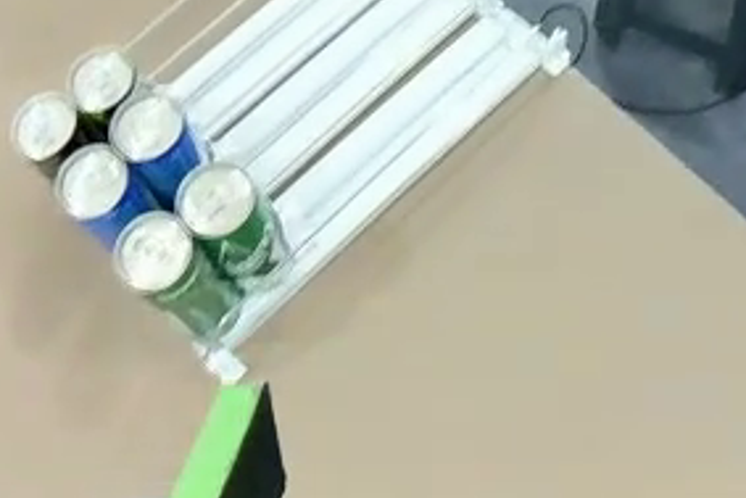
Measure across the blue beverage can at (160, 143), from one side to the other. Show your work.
True span ~ 4.6 cm
Opposite edges: (133, 167), (185, 122)
Apparent span = sqrt((185 - 133)**2 + (167 - 122)**2) = 69 px
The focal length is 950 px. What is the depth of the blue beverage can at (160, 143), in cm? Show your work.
Depth = focal length * true span / apparent span = 950 * 4.6 / 69 = 63.3 cm
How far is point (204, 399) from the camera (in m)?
0.663
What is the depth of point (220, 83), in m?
0.769
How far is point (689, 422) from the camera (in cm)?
66.1
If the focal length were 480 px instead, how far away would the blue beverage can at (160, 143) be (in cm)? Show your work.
Depth = focal length * true span / apparent span = 480 * 4.6 / 69 = 32.0 cm
